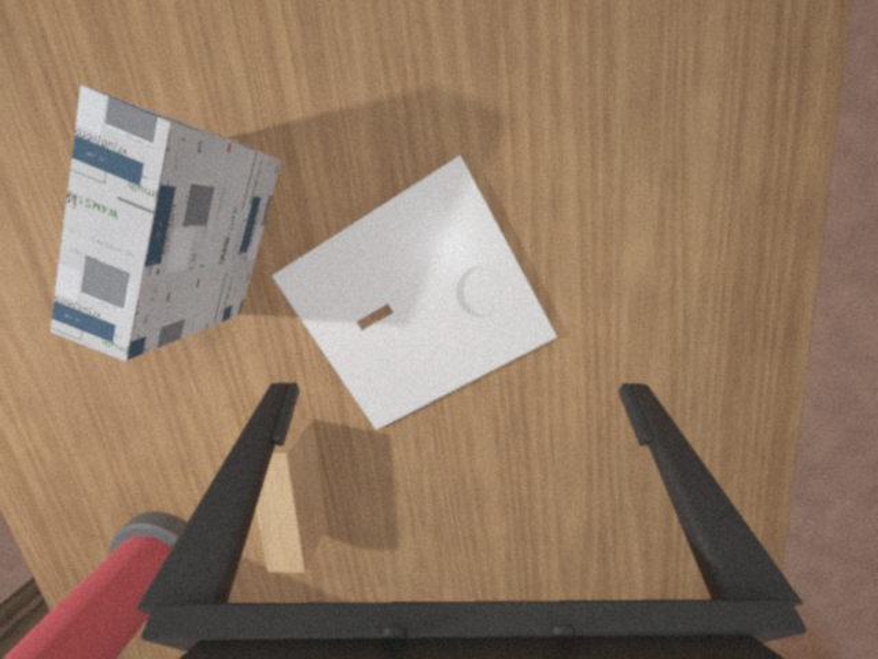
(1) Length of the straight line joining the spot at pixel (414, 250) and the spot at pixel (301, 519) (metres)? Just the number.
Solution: 0.25
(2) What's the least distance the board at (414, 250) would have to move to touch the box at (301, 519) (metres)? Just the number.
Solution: 0.05
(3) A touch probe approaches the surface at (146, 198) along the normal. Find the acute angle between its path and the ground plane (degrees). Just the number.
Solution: 90
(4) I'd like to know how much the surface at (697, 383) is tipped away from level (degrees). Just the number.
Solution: 0
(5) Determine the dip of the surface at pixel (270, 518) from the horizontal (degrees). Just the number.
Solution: 0
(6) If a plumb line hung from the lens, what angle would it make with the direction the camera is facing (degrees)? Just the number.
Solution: 16
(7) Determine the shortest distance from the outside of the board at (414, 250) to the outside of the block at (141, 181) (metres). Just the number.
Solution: 0.02
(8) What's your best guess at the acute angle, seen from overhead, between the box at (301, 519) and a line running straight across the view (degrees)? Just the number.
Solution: 88
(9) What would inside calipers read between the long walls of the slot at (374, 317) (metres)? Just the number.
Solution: 0.01
